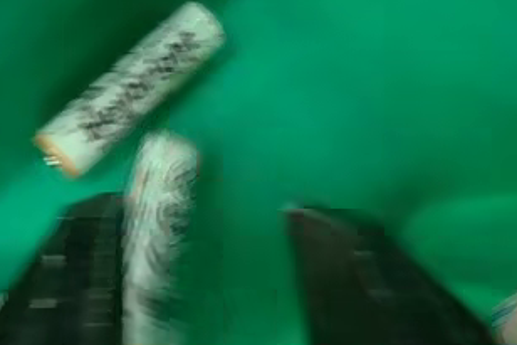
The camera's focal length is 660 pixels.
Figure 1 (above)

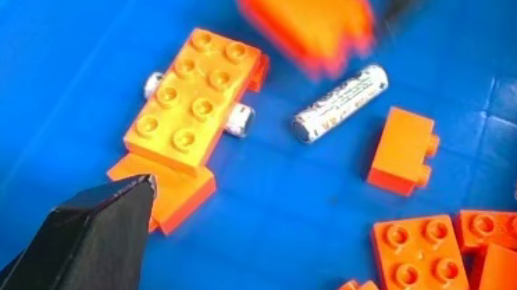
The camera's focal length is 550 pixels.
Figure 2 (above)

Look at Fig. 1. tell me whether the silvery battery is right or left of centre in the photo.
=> left
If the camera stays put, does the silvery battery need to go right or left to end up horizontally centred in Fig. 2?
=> left
